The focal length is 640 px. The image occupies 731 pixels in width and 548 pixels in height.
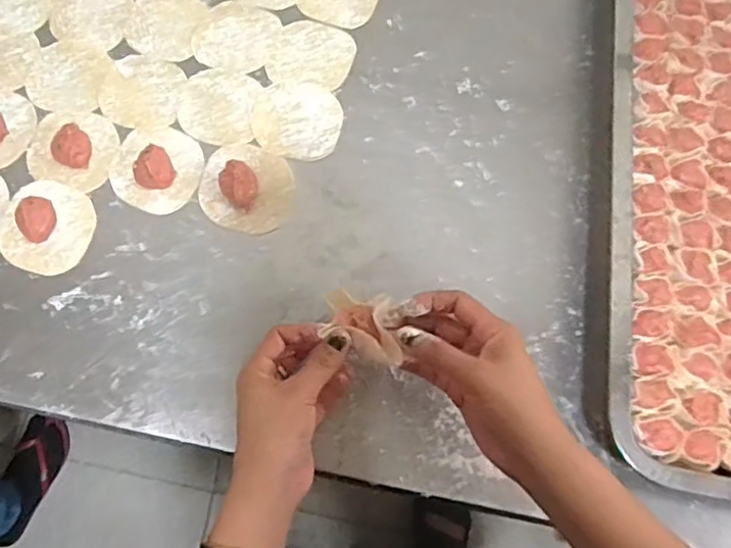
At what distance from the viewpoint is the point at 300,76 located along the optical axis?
58.7 cm

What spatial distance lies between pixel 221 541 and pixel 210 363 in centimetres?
16.4

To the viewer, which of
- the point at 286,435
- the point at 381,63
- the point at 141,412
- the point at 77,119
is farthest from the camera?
the point at 381,63

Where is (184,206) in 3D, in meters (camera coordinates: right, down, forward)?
(-0.158, -0.058, 0.532)

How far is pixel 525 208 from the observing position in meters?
0.58

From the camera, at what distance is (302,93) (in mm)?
581

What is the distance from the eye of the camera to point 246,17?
1.961 feet

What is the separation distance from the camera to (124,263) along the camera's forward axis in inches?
20.11

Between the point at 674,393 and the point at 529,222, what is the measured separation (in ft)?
0.55

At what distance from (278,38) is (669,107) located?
34.9 centimetres

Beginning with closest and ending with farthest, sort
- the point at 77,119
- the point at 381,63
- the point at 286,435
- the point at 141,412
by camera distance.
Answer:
the point at 286,435, the point at 141,412, the point at 77,119, the point at 381,63

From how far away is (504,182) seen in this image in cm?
58.7

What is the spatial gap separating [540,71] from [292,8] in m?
0.24

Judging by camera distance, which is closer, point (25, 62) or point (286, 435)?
point (286, 435)

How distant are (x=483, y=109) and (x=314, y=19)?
0.18 meters

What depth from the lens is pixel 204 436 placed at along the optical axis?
484mm

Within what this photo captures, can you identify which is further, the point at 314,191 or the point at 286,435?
the point at 314,191

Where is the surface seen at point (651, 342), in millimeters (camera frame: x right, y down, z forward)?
(206, 49, 521)

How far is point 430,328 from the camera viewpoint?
466mm

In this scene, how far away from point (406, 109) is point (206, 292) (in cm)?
24.8

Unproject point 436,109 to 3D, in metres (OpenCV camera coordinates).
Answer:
(0.061, -0.152, 0.596)

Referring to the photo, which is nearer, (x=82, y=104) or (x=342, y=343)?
(x=342, y=343)

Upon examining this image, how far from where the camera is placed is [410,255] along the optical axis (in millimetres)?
548
